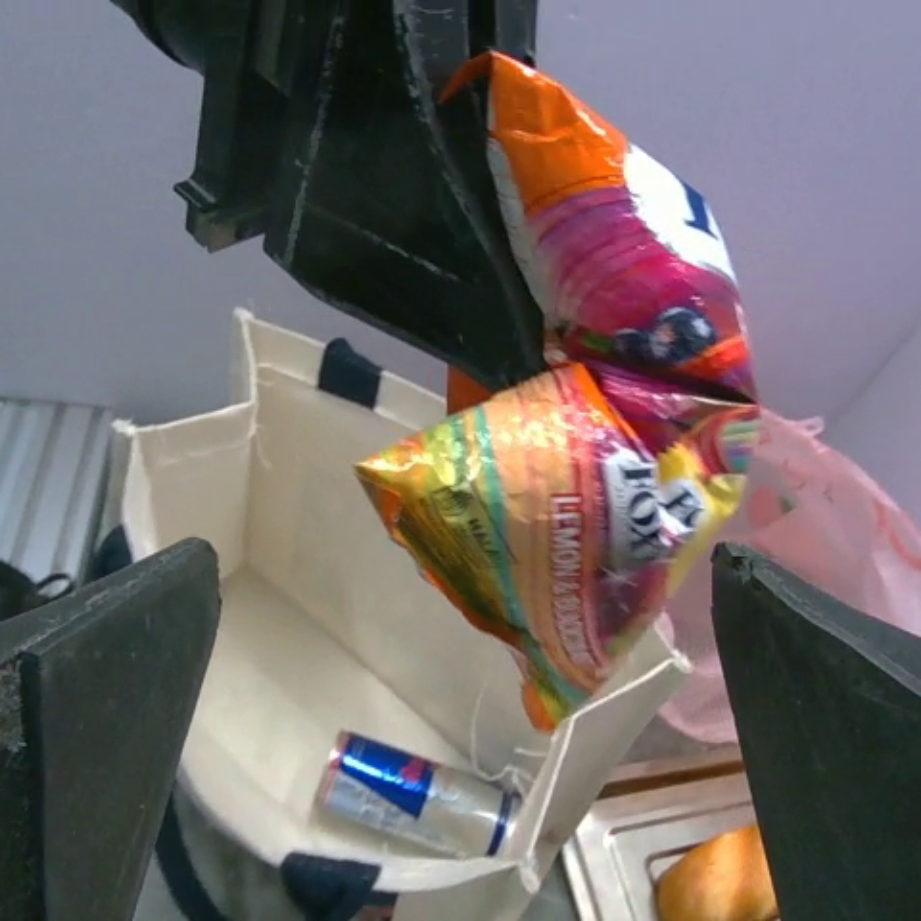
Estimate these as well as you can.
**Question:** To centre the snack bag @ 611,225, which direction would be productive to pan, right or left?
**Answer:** right

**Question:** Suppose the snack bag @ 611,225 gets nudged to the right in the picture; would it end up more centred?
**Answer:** no

